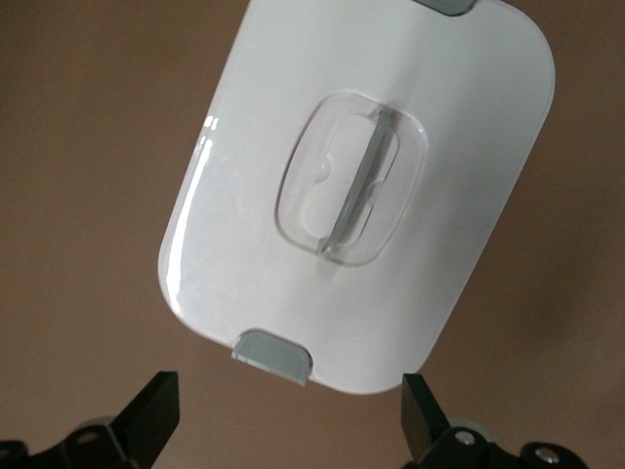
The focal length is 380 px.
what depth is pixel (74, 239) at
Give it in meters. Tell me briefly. Looks like 0.433 meters.
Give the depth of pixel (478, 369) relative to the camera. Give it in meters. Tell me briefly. Close to 0.429 meters.
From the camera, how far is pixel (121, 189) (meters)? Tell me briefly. It's roughly 0.415 meters from the lens.
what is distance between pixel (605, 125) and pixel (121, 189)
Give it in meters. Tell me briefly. Around 0.506 meters.
